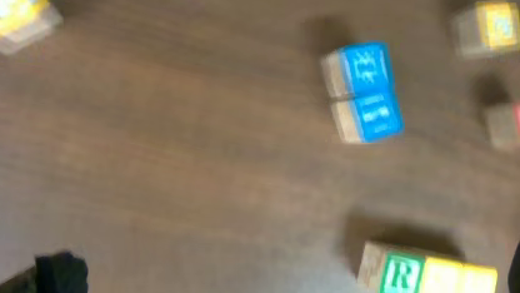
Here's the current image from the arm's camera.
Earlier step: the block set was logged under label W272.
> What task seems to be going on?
Small colored blocks seem to be getting picked up or arranged on a table.
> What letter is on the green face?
R
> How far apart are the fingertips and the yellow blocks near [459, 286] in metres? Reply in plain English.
From the fingertips, the distance to the yellow blocks near [459, 286] comes to 0.233 m.
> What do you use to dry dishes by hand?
A dish towel
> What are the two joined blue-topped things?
Small wooden blocks
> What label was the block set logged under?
W272
